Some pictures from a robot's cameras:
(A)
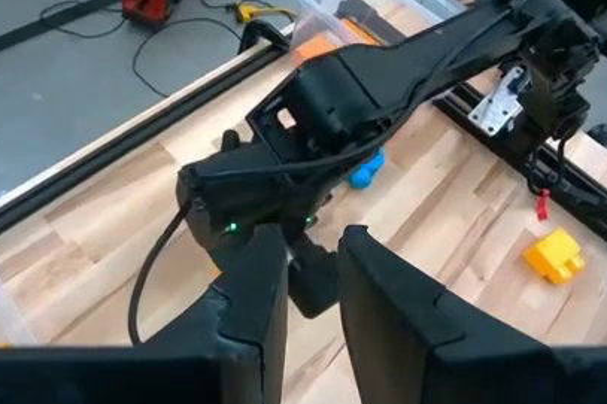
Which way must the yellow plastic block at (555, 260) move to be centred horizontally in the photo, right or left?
Left.
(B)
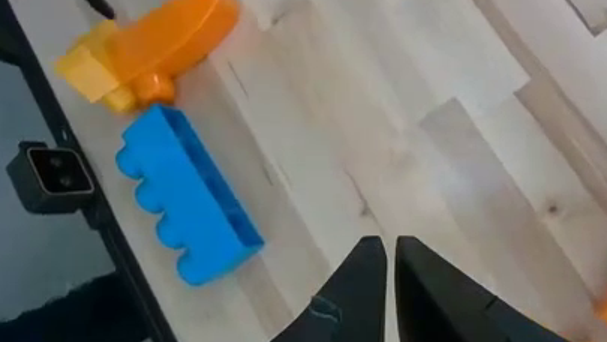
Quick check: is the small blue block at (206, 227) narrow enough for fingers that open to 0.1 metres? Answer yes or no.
Yes.
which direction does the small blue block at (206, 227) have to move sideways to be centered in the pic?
Right.
